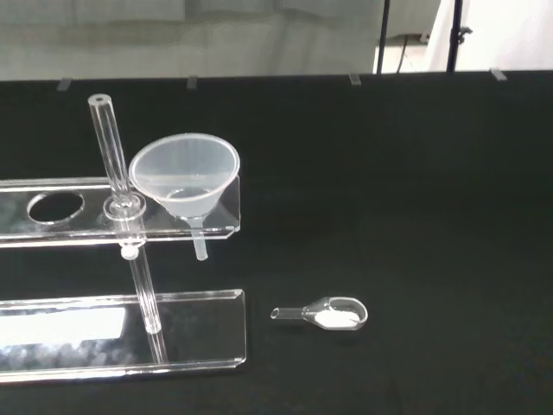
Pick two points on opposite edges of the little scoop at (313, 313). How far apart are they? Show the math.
True size ~ 10.6 cm
Endpoints: (271, 313), (367, 313)
Apparent size = 367 - 271 = 96 px
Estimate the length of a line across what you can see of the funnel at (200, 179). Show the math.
True size ~ 7.5 cm
Endpoints: (166, 210), (235, 149)
Apparent size = sqrt((235 - 166)**2 + (210 - 149)**2) = 92 px
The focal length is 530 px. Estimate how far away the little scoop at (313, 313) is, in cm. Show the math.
Depth = focal length * true size / apparent size = 530 * 10.6 / 96 = 58.5 cm
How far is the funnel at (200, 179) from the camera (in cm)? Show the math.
Depth = focal length * true size / apparent size = 530 * 7.5 / 92 = 43.2 cm
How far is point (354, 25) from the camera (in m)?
1.179
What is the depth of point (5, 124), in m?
0.882
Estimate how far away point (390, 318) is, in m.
0.595
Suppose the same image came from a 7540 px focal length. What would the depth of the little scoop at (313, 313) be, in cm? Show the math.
Depth = focal length * true size / apparent size = 7540 * 10.6 / 96 = 832.5 cm
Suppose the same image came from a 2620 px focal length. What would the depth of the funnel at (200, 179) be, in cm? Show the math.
Depth = focal length * true size / apparent size = 2620 * 7.5 / 92 = 213.6 cm
